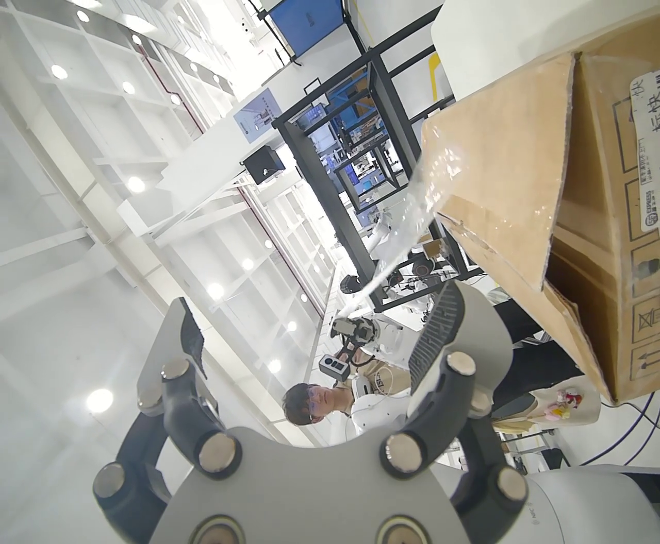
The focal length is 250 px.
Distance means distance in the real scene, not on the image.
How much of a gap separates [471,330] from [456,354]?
0.012 meters

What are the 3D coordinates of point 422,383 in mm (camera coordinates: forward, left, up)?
(82, -34, -38)

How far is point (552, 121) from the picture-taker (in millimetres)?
110

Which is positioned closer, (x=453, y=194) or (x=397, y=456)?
(x=397, y=456)

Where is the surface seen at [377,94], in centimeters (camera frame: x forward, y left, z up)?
(90.8, -20.9, 66.3)

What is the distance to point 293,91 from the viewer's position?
344.8cm

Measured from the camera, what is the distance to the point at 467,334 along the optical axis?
0.267ft

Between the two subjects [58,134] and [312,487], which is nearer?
[312,487]

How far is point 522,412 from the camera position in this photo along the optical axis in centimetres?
103.0

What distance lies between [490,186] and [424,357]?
0.170 meters

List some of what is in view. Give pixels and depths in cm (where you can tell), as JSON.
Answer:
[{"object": "box", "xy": [515, 206], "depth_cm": 16.0}, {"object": "stretched tape", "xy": [407, 226]}]

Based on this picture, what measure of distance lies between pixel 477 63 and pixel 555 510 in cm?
80.3

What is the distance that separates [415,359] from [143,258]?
3.733m

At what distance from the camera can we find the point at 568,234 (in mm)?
153

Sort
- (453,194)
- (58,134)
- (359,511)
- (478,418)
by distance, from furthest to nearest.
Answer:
(58,134) → (453,194) → (478,418) → (359,511)

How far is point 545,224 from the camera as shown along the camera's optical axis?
13.1cm

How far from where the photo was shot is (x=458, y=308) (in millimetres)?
90

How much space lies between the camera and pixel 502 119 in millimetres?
153
